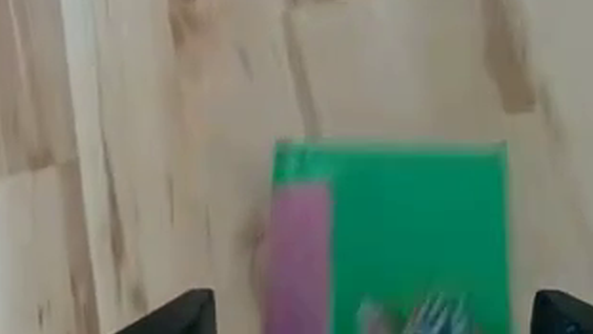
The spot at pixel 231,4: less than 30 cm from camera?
Yes.
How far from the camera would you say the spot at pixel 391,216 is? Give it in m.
0.100 m.
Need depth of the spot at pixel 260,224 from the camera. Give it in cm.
22.8 cm.
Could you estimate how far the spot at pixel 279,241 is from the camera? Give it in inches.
4.0 in.
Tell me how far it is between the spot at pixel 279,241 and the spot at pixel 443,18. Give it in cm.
17.2 cm.
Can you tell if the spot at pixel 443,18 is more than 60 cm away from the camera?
No.
